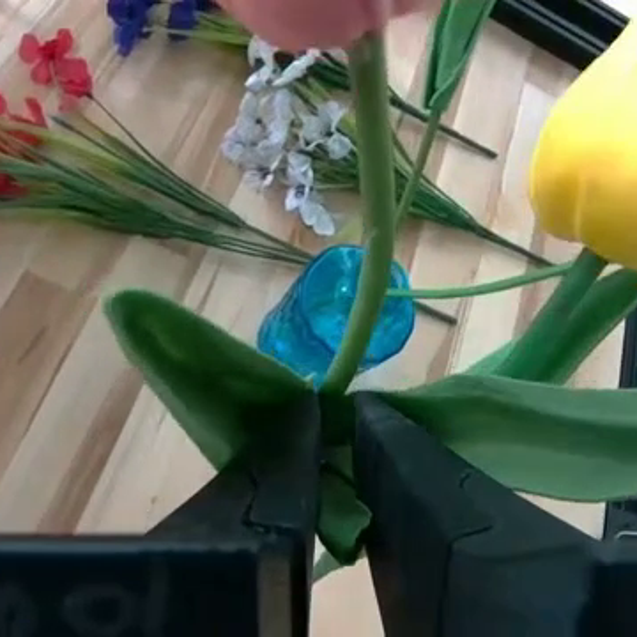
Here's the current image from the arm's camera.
Would the hand remain short of the blue vase following a 8 cm forward move along its axis? -> Yes.
In which direction and by how much should the end effector translate sideways to align with the blue vase? (Unit: centimetres) -> 0.2 to the left
